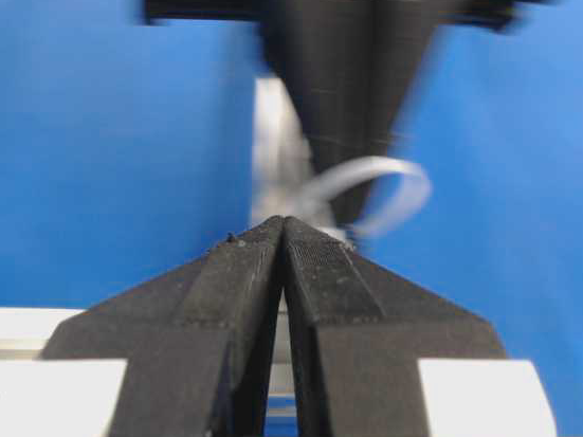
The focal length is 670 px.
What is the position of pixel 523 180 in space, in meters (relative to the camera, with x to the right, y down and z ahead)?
(0.109, -0.018, 0.318)

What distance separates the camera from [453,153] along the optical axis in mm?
323

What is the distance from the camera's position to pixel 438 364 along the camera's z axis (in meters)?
0.070

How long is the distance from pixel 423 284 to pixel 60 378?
0.225m

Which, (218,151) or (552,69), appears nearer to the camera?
(218,151)

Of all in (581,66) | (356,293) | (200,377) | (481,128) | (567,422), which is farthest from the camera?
(581,66)

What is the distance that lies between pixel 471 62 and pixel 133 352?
328 millimetres

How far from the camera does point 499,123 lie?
339mm

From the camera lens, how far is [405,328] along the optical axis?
76 millimetres

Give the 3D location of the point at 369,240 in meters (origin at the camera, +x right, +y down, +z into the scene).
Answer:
(0.033, 0.009, 0.288)

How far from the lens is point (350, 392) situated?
0.220 ft

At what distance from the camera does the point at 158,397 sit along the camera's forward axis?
2.59 inches

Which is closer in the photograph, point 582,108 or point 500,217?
point 500,217

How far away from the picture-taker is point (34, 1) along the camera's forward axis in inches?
13.86

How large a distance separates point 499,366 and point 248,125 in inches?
10.10

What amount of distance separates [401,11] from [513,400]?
5.44 inches

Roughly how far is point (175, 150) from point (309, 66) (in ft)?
0.415

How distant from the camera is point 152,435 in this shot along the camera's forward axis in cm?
6.1

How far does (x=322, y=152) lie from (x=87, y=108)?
6.02 inches

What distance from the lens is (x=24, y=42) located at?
0.333 metres

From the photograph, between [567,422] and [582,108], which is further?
[582,108]

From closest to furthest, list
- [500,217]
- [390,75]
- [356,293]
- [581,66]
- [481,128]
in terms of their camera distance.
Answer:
[356,293] → [390,75] → [500,217] → [481,128] → [581,66]

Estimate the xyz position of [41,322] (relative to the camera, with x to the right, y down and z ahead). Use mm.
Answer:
(-80, 33, 214)
